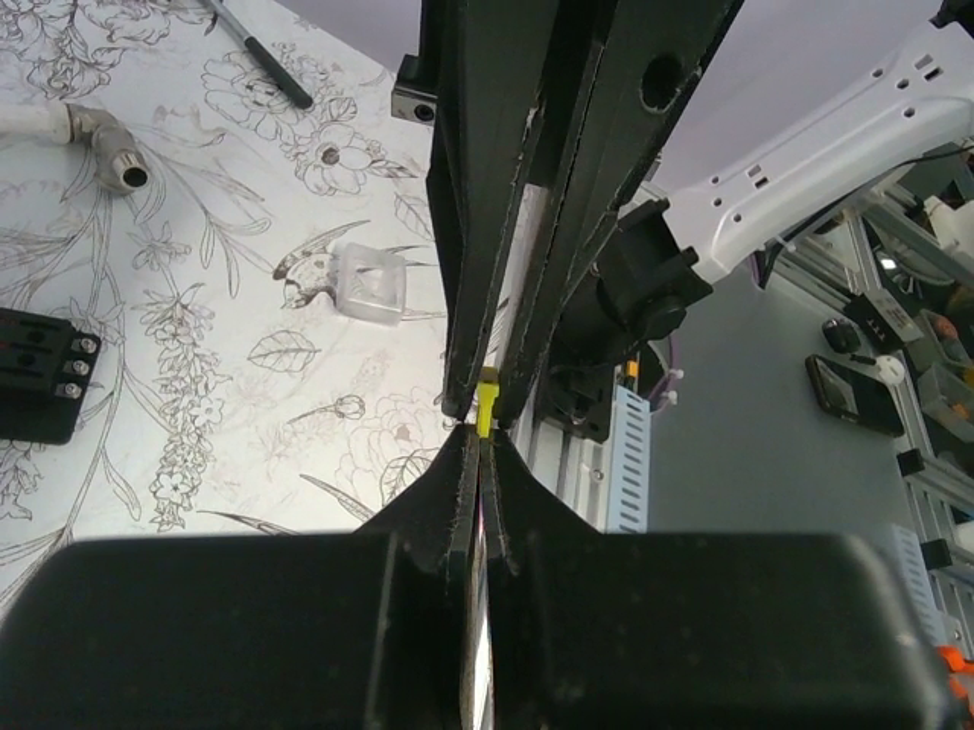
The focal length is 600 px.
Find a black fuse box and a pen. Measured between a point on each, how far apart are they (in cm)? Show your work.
Black fuse box: at (34, 373), depth ≈ 31.9 cm
Pen: at (257, 52), depth ≈ 53.5 cm
Offset across the image ≈ 29.1 cm
Depth offset = 53.5 - 31.9 = 21.6 cm
Total distance = √(offset across the image² + depth offset²) = √(29.1² + 21.6²) = 36.2 cm
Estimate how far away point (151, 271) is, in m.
0.400
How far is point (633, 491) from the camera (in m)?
0.502
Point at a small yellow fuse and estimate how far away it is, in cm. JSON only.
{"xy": [489, 408], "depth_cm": 13.6}
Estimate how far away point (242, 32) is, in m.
0.539
